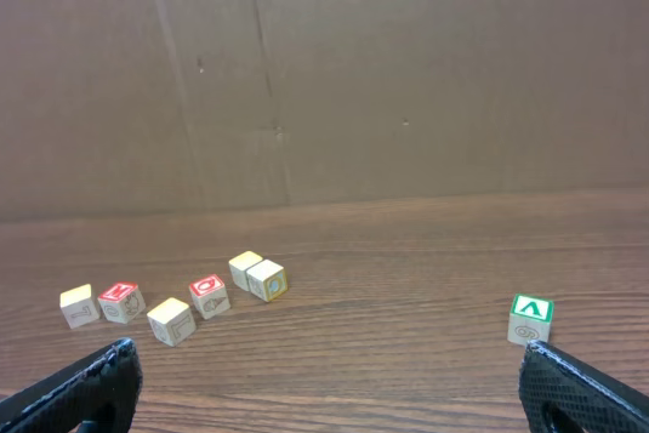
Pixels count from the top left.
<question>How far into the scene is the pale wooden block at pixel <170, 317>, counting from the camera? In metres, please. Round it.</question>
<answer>about 0.37 m</answer>
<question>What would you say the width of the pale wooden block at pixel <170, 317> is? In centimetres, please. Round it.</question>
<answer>about 4 cm</answer>
